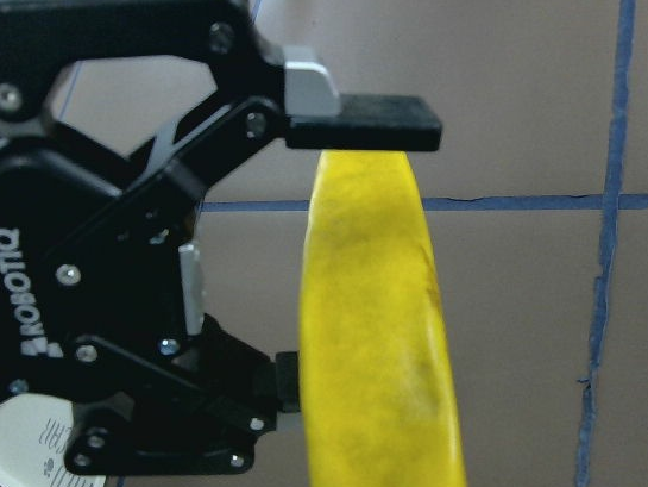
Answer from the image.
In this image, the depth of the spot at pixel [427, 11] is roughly 47.5 cm.
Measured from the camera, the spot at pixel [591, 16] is 38.0 cm away.
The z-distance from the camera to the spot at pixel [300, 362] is 13.4 cm.
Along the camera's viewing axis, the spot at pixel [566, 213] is 34.8 cm out.
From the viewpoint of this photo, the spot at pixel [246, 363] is 17.4 cm away.
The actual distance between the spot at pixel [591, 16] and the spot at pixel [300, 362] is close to 36.6 cm.
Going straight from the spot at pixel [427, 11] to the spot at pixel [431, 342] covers 41.8 cm.
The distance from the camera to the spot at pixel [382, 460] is 11.8 cm.
